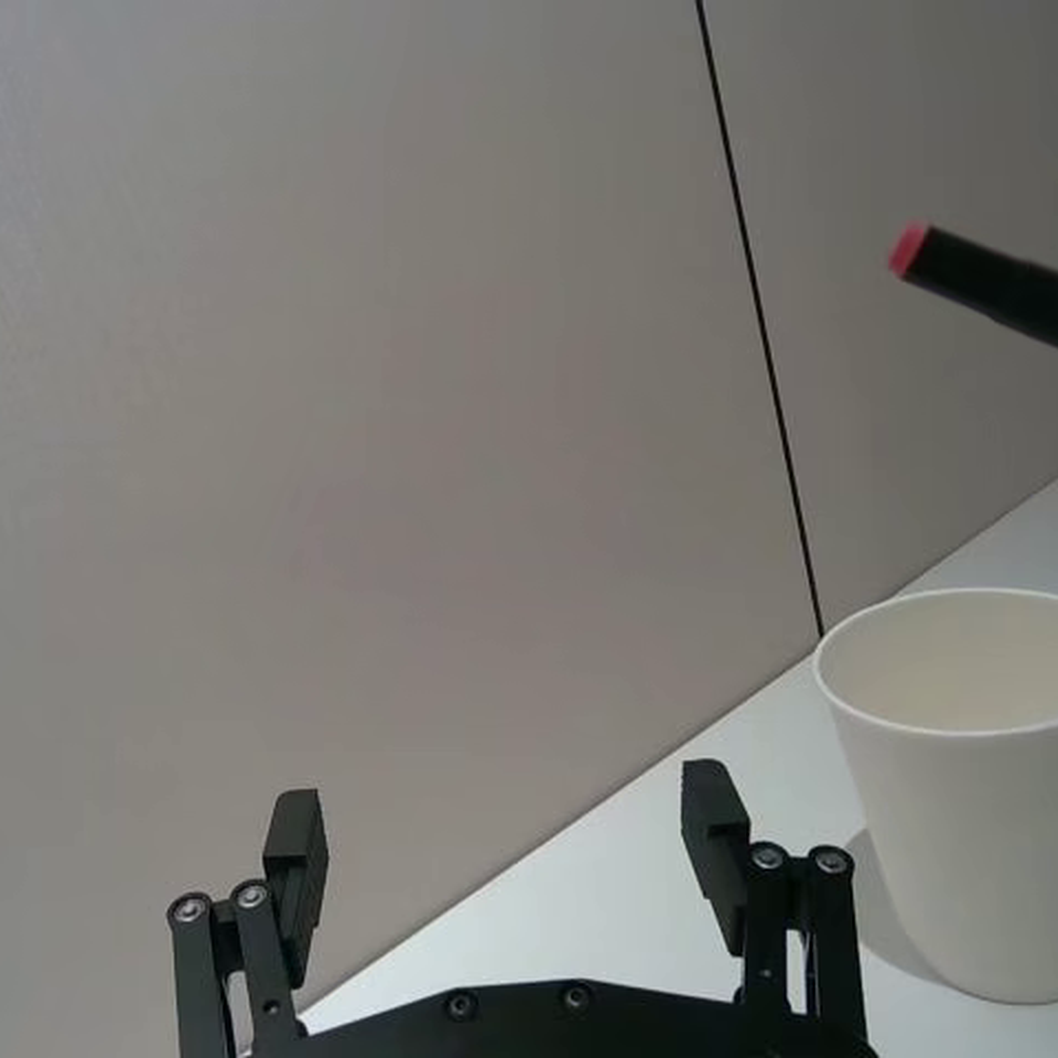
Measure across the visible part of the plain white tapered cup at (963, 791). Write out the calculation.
Actual span ~ 13.2 cm
Edges: (944, 977), (985, 589)
Apparent span = sqrt((985 - 944)**2 + (977 - 589)**2) = 390 px
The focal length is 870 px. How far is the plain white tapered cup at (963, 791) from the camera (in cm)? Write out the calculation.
Distance = focal length * actual span / apparent span = 870 * 13.2 / 390 = 29.4 cm
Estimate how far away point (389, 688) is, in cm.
37.3
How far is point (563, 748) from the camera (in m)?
0.424
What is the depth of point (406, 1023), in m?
0.116
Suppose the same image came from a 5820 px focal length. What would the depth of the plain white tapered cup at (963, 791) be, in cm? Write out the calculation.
Distance = focal length * actual span / apparent span = 5820 * 13.2 / 390 = 197.0 cm
